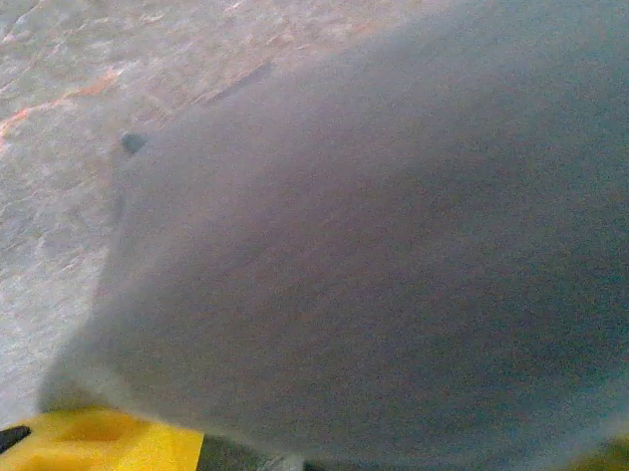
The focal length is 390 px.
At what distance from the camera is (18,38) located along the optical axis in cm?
23.0

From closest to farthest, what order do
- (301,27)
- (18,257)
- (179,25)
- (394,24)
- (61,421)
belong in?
(61,421), (18,257), (179,25), (301,27), (394,24)

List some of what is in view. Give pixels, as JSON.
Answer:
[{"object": "t-shirt", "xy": [374, 256]}]

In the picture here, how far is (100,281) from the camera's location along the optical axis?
0.214 metres

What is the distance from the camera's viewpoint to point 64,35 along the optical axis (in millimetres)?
239

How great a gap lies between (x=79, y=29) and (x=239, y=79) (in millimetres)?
103

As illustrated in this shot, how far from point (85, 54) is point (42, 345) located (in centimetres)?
17.5

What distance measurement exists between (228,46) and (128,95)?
80 millimetres

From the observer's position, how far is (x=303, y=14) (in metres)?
0.308

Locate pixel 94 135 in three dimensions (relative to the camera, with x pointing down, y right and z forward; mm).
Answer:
(-60, -132, 232)

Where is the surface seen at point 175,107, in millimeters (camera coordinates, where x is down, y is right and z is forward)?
(-84, -90, 254)

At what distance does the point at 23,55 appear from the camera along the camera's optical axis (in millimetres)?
228

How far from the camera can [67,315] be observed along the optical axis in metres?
0.205

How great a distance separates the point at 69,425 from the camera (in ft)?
0.219

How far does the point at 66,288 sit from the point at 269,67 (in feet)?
0.650

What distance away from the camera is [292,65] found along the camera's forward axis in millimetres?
293

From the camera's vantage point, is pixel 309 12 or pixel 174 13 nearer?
pixel 174 13

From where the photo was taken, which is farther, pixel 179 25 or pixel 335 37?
pixel 335 37
